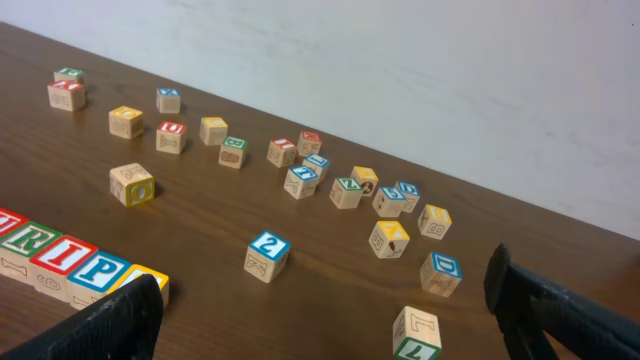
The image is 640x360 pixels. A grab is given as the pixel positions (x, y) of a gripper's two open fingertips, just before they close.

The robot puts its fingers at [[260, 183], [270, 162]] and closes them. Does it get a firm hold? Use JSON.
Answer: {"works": false, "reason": "misses"}

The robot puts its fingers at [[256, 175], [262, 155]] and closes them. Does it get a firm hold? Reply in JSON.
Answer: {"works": false, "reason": "misses"}

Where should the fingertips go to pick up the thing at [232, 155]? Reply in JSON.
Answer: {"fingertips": [[214, 154], [252, 163]]}

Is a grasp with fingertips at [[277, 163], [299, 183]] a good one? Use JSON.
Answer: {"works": false, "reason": "finger_hits_object"}

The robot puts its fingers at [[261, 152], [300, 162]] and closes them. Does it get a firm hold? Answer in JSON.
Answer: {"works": true}

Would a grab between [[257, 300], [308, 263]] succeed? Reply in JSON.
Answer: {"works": false, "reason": "slips"}

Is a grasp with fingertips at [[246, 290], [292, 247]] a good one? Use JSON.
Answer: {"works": true}

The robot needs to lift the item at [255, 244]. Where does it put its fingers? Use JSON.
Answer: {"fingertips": [[243, 248], [289, 277]]}

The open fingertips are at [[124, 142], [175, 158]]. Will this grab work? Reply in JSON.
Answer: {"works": false, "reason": "slips"}

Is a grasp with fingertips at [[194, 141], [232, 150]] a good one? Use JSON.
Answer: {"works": false, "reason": "misses"}

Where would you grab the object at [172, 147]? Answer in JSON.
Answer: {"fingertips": [[150, 140], [191, 149]]}

